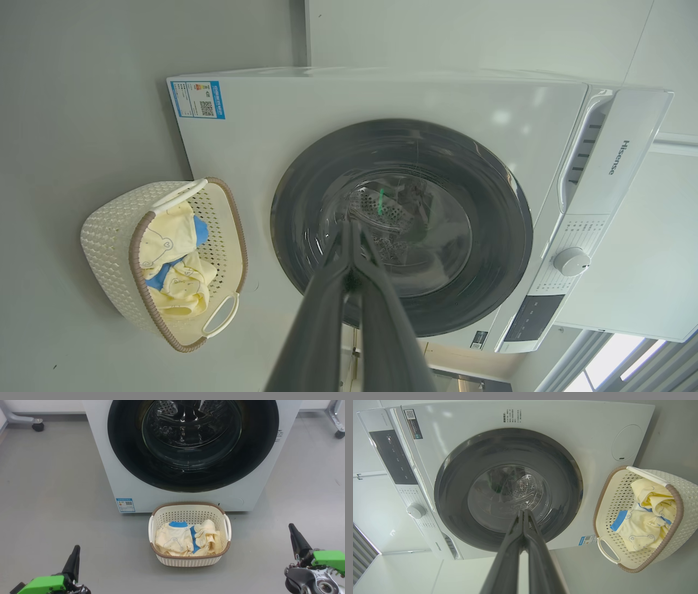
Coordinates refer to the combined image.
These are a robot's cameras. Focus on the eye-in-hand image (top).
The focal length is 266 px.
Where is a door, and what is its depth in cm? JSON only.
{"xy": [304, 179], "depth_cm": 49.7}
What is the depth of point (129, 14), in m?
0.436
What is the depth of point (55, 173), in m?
0.361
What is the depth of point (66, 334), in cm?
39.1
